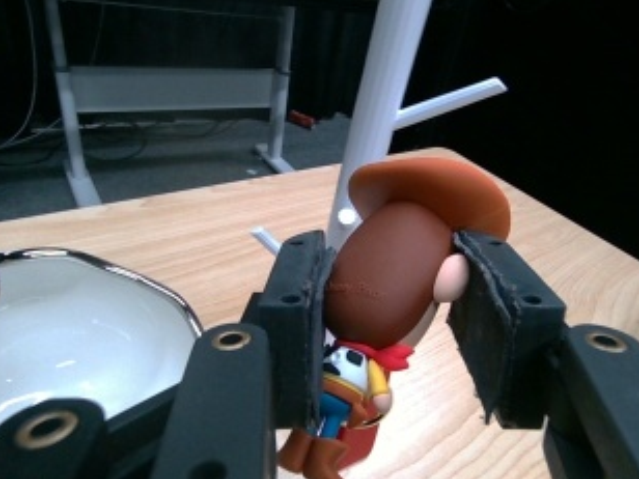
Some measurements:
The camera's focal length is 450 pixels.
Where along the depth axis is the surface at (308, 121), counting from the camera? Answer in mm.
2473
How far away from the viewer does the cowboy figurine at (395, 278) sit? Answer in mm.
92
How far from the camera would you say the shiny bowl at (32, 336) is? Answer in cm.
23.6
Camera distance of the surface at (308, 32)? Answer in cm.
231.9
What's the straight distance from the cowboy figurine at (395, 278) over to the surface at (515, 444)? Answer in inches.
10.5
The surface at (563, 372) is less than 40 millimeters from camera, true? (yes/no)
no
